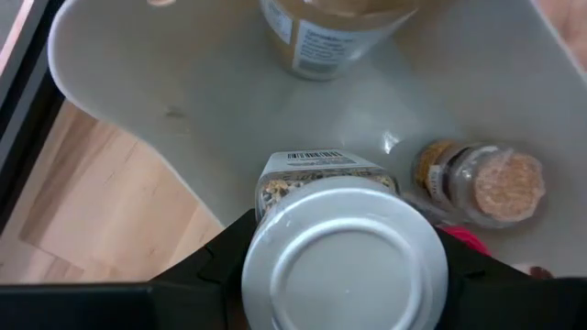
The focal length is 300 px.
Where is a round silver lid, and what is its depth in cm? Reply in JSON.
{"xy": [345, 270], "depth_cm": 6.2}
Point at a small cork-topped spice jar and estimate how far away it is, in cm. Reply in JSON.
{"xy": [480, 179], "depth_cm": 12.1}
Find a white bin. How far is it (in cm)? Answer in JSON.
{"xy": [168, 70], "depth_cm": 14.6}
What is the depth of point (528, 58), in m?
0.107
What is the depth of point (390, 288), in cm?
6.2
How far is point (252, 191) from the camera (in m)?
0.179
